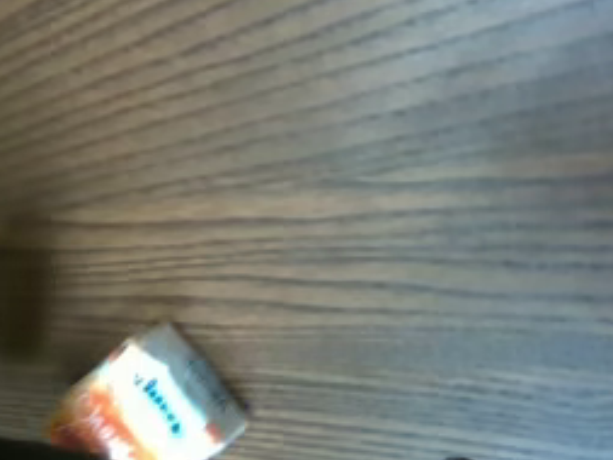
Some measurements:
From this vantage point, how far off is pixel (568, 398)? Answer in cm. 26.6 cm
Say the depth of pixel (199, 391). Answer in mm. 297 mm
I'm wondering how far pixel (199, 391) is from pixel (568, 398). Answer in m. 0.122 m
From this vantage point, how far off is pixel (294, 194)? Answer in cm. 27.9 cm
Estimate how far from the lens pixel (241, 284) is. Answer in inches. 11.6 in
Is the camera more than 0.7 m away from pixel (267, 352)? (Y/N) N
